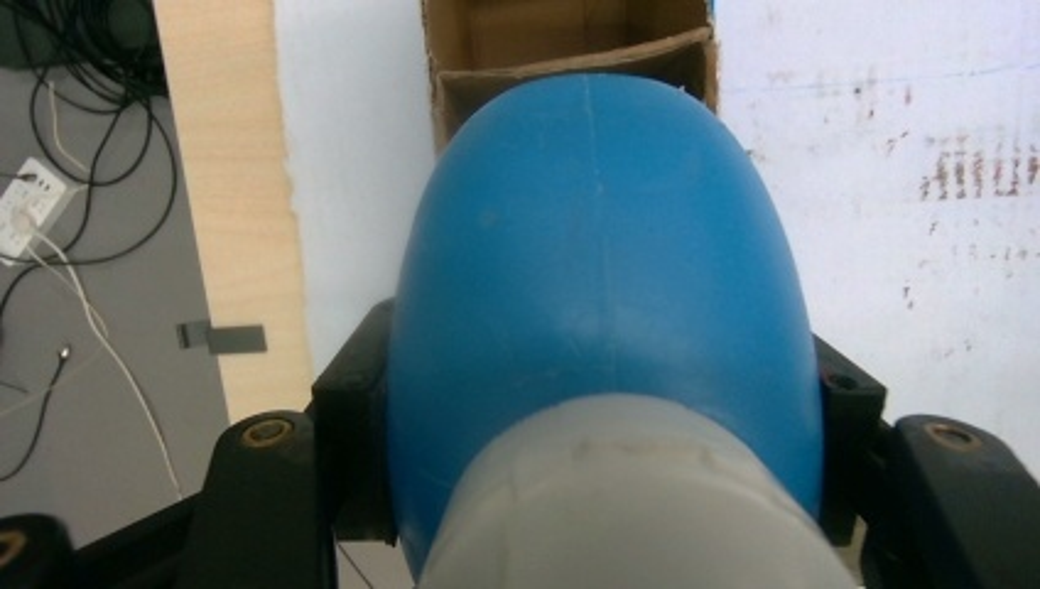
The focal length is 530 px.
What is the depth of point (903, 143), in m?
0.341
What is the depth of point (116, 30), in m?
1.003
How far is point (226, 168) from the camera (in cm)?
38.7
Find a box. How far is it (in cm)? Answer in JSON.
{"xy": [504, 42], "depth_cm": 33.8}
